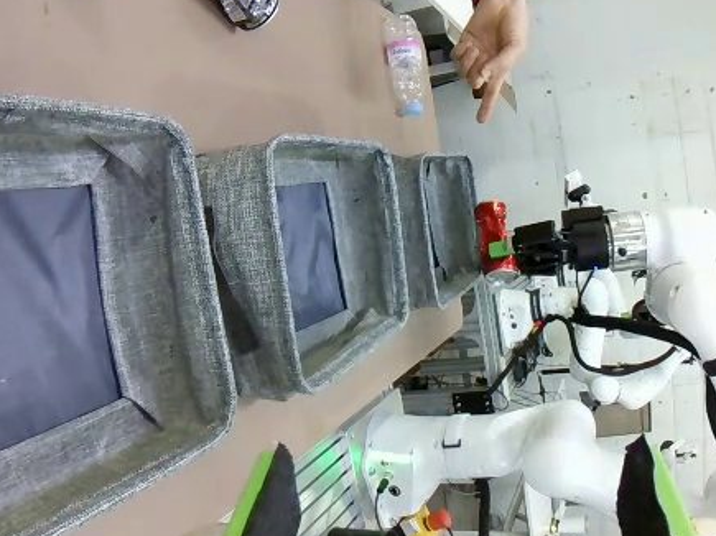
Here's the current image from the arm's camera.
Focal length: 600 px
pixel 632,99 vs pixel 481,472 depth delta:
228 cm.
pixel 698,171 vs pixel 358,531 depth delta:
222 cm.
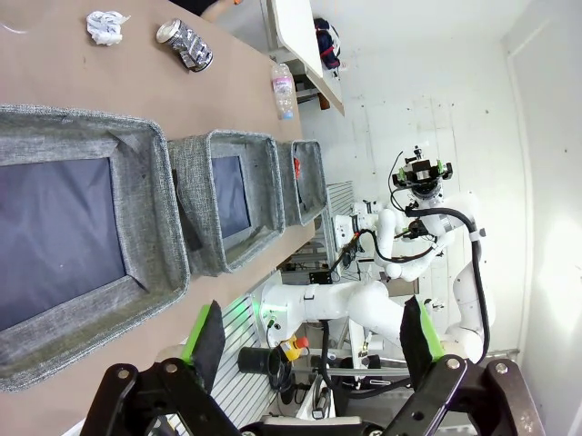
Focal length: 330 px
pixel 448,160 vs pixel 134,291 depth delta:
291 cm.
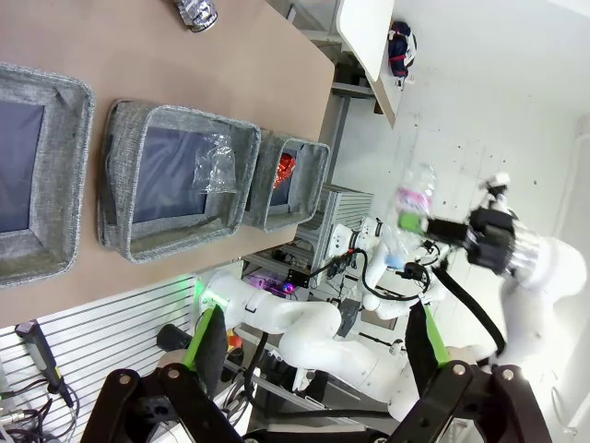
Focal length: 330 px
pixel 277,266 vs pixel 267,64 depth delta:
146 cm.
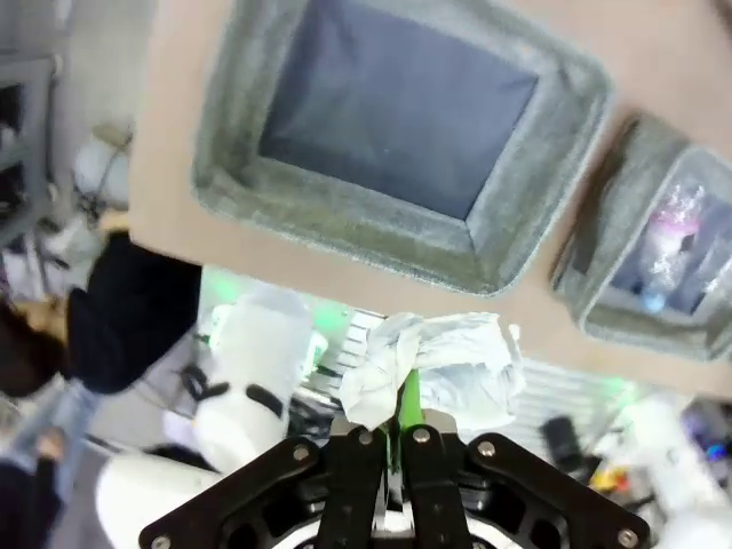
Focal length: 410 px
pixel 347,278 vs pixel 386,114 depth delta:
10 cm.
